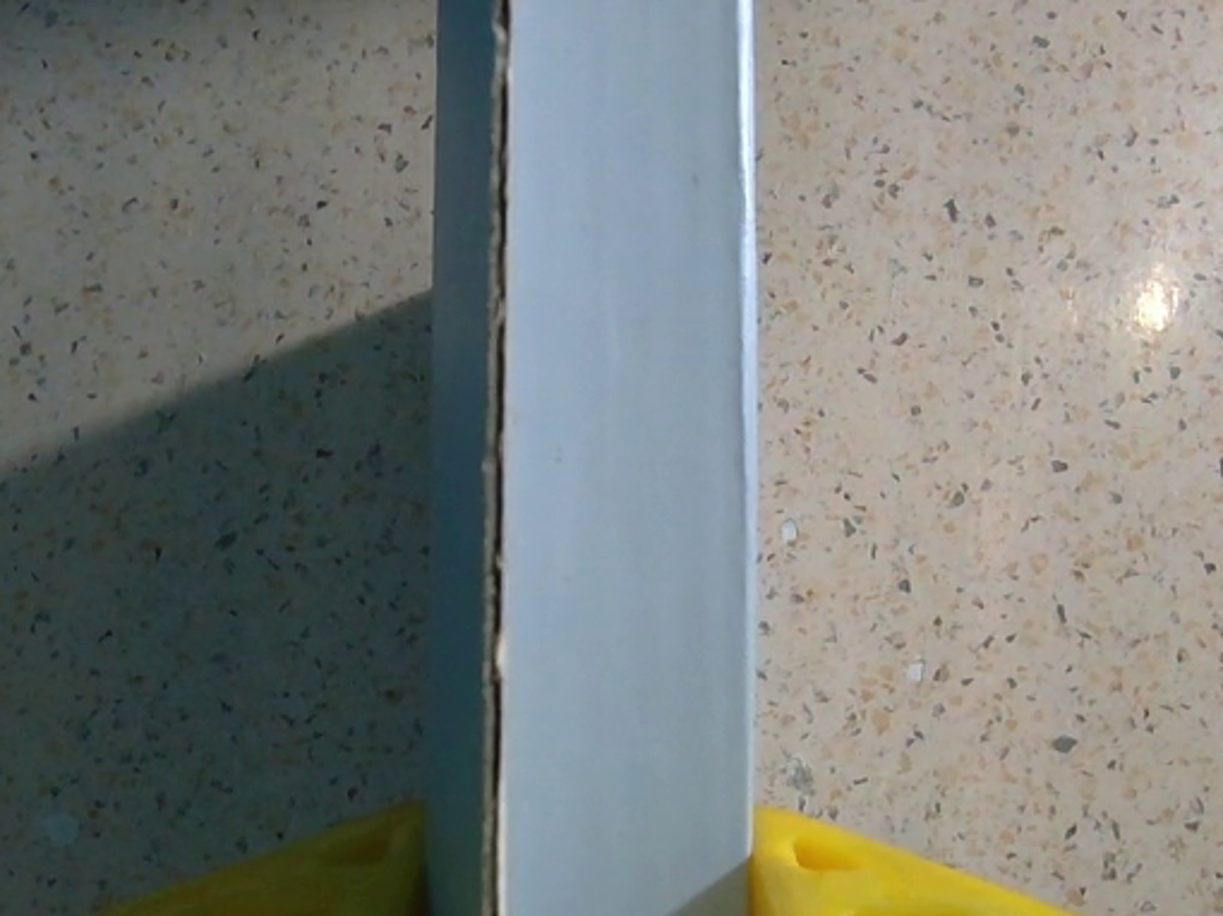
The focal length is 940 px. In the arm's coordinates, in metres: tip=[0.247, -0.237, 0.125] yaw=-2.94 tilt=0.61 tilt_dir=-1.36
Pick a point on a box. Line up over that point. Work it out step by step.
Box: pixel (619, 423)
Spot straight below the gripper: (588, 859)
Error right in the image: about 0.003 m
Error up in the image: about 0.038 m
Image right, in the arm's axes = (cos(yaw), sin(yaw)) = (cos(-2.94), sin(-2.94)) = (-0.980, -0.200)
Image up, in the arm's axes = (-sin(yaw), cos(yaw)) = (0.200, -0.980)
Move = error right * image right + error up * image up = 0.003 * (-0.980, -0.200) + 0.038 * (0.200, -0.980) = (0.005, -0.038) m
Target = tip + move = (0.247, -0.237) + (0.005, -0.038) = (0.252, -0.275) m
Distance to move = sqrt(0.005^2 + (-0.038)^2) = 0.038 m
Lined up to begin with (within 0.02 m)? 0.038 >= 0.02, so no
